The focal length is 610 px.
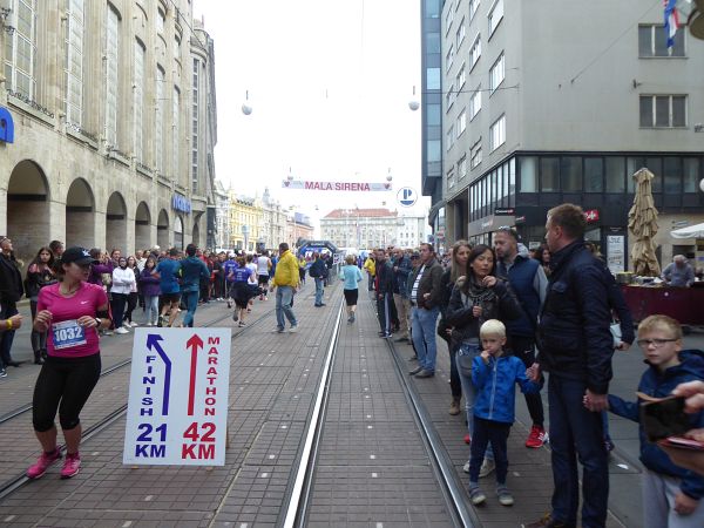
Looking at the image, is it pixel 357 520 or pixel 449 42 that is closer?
pixel 357 520

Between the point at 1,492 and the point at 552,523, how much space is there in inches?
149

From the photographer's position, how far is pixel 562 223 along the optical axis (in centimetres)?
372

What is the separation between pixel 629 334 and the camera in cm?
397

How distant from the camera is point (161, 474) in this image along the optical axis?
481cm

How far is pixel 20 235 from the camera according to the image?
21.6 metres

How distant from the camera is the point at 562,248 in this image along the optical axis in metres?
3.71

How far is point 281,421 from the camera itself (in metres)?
6.29

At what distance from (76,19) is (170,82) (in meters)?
14.4

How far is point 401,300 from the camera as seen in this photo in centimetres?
1254

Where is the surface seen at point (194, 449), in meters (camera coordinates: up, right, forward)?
(-1.47, -1.24, 4.80)

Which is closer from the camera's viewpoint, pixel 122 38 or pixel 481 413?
pixel 481 413

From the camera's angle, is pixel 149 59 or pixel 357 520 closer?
pixel 357 520

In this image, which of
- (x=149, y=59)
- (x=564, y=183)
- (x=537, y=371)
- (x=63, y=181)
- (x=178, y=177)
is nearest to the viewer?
(x=537, y=371)

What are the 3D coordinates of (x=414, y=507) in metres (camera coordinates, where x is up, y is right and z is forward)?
(-1.69, 0.44, 4.23)

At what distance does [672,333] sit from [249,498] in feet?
9.82

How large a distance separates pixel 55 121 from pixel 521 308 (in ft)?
68.6

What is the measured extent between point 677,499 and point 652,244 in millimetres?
14086

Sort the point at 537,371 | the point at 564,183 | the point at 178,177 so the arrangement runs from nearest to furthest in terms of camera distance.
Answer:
the point at 537,371
the point at 564,183
the point at 178,177

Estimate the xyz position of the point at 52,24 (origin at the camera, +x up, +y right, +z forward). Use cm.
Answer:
(822, -1027, 2086)

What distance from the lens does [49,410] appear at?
4.61m

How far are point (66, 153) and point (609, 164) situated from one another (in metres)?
23.2

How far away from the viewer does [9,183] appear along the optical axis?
70.5 ft
